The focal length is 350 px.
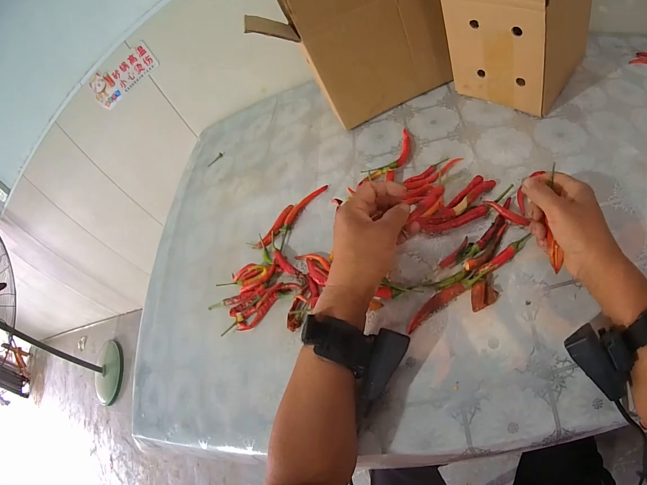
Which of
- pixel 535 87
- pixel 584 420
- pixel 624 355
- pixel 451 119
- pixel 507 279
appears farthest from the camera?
pixel 451 119

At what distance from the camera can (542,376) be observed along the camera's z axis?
25.1cm

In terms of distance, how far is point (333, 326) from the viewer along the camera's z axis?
0.955ft

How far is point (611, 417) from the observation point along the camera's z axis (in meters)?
0.20

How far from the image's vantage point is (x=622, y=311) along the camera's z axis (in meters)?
0.20

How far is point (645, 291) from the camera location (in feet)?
0.62

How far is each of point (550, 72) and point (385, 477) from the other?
661 mm

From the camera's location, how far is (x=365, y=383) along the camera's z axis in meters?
0.30

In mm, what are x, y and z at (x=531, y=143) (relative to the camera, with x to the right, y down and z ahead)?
(264, -141, 387)

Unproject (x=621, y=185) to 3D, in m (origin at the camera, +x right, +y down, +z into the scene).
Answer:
(0.345, -0.083, 0.296)

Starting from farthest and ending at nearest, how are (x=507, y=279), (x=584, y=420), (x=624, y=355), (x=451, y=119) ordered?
(x=451, y=119)
(x=507, y=279)
(x=584, y=420)
(x=624, y=355)

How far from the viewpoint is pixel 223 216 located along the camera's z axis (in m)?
0.58

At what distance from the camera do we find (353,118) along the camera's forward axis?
528mm

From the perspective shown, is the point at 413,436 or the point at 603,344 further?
the point at 413,436

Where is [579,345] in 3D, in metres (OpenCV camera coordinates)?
(0.199, 0.082, 0.211)

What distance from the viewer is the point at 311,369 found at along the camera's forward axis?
28.6 cm

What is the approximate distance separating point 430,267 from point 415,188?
108 millimetres

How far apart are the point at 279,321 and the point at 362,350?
0.494 ft

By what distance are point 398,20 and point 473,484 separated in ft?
3.63

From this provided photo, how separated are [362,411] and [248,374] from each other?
0.545ft

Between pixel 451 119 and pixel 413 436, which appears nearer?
pixel 413 436

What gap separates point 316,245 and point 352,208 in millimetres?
139
